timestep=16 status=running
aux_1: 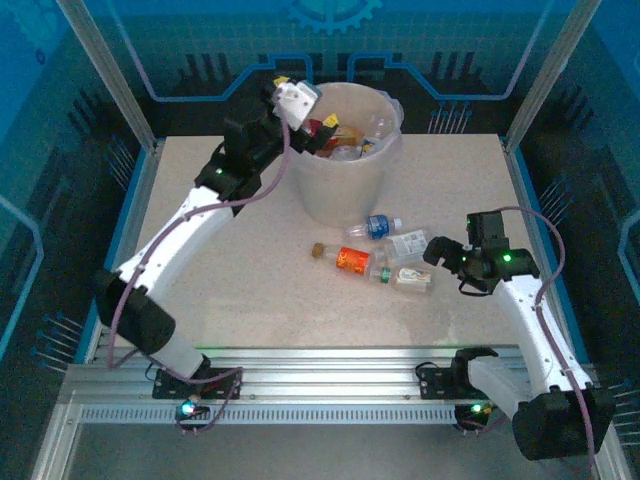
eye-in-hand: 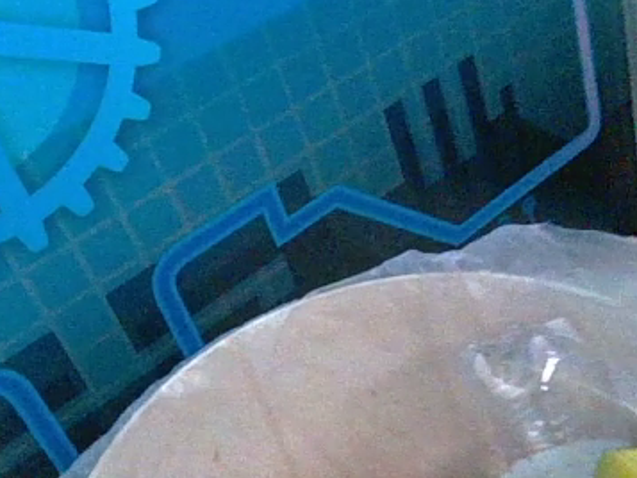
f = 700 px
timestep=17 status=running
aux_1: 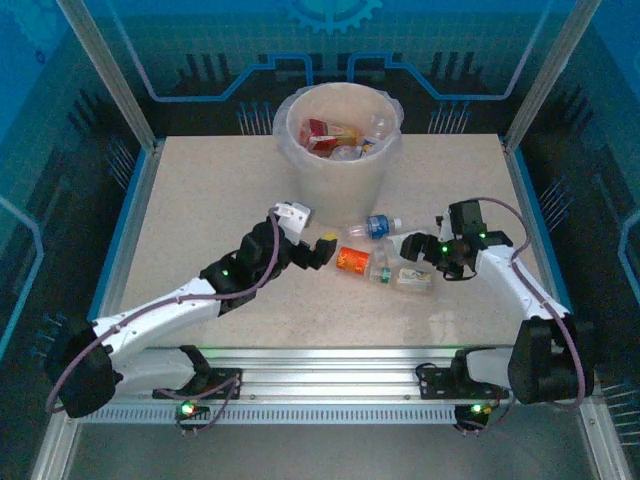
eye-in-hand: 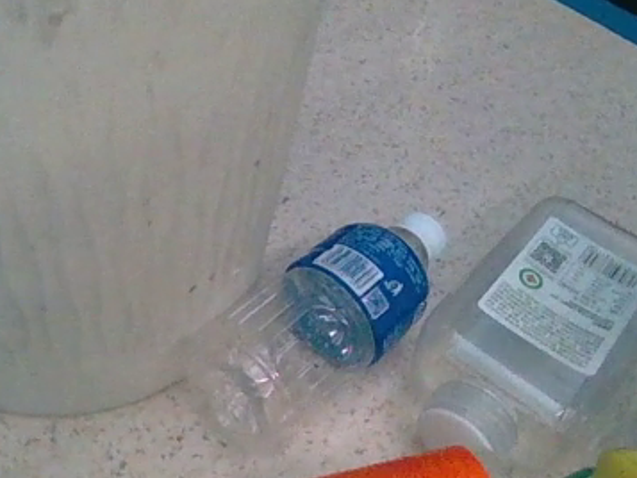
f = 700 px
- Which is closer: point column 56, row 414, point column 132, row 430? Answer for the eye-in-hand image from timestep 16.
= point column 132, row 430
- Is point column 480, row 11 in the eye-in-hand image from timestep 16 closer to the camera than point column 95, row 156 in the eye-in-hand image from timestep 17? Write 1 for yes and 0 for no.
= 0
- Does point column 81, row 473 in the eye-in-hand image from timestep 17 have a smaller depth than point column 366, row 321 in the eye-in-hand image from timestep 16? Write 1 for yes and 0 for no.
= 1
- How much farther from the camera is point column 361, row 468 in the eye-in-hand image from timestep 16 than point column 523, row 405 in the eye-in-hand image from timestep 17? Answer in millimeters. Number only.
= 94
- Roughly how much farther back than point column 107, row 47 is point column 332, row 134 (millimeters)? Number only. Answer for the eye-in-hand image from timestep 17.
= 331
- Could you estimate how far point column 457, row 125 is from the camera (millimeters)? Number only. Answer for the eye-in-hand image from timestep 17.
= 535
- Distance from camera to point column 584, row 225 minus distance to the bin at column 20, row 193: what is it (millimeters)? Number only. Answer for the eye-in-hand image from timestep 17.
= 190
